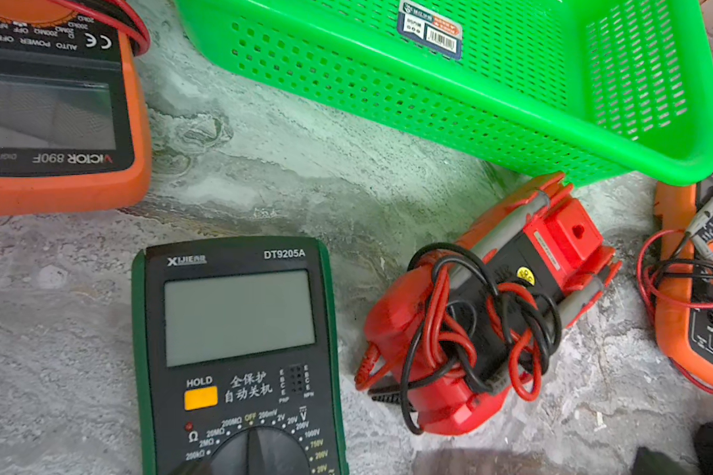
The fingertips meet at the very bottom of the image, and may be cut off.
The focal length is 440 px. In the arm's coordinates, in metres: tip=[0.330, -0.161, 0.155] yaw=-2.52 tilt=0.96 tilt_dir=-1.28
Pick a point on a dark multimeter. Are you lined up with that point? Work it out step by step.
Dark multimeter: at (234, 332)
Going straight down, the gripper lands at: (309, 452)
Offset right in the image ≈ -0.038 m
Offset up in the image ≈ 0.045 m
Image right, in the arm's axes = (cos(yaw), sin(yaw)) = (cos(-2.52), sin(-2.52)) = (-0.813, -0.582)
Image up, in the arm's axes = (-sin(yaw), cos(yaw)) = (0.582, -0.813)
Move = offset right * image right + offset up * image up = -0.038 * (-0.813, -0.582) + 0.045 * (0.582, -0.813) = (0.057, -0.014) m
Goal = tip + move = (0.330, -0.161) + (0.057, -0.014) = (0.387, -0.175) m
Length of the move = sqrt(0.057^2 + (-0.014)^2) = 0.059 m
Lined up (within 0.02 m)? 0.059 >= 0.02, so no
